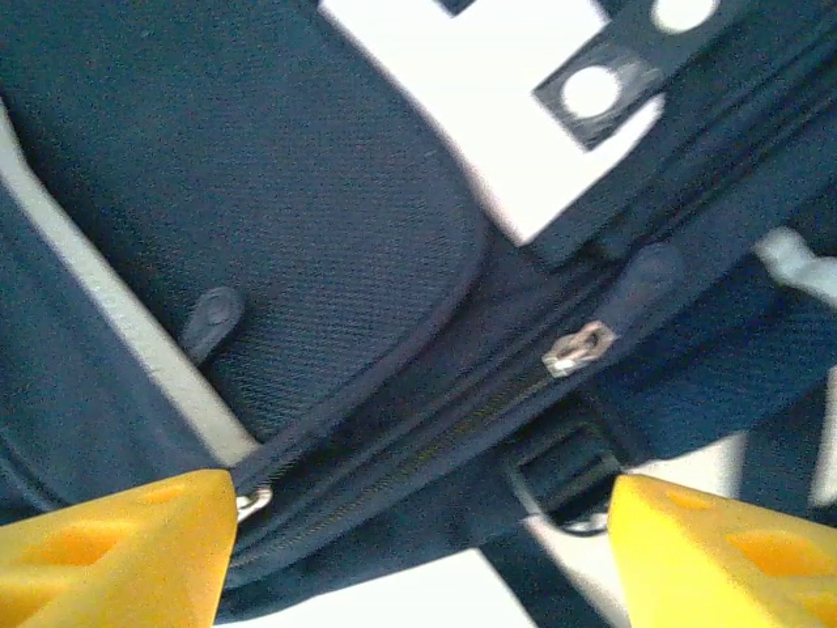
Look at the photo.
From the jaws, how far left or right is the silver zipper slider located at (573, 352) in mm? 42 mm right
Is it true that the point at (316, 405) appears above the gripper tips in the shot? Yes
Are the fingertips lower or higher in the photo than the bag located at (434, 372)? Lower
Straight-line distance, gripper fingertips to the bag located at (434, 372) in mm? About 60 mm
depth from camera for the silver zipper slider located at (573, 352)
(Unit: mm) About 143 mm
